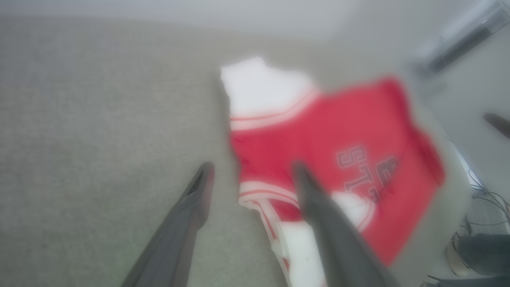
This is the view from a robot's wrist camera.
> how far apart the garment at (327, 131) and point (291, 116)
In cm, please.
6.3 cm
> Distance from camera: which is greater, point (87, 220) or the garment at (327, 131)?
The garment at (327, 131)
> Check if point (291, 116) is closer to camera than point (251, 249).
No
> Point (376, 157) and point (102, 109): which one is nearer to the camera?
Point (102, 109)
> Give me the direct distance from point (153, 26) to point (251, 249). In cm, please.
31.6 cm
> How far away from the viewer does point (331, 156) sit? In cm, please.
26.6 cm
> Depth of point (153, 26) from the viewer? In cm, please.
28.2 cm
